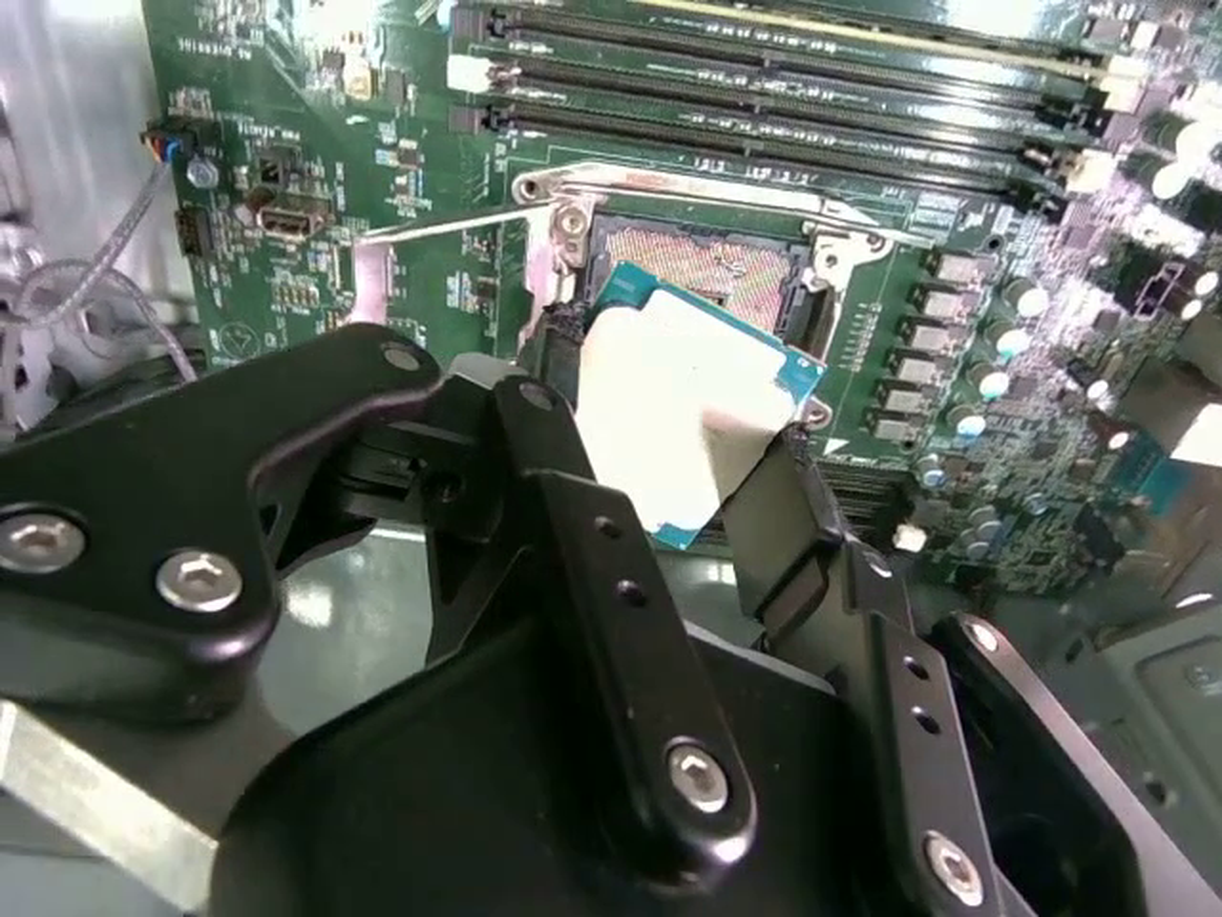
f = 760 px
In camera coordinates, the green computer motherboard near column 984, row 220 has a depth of 19.9 cm.
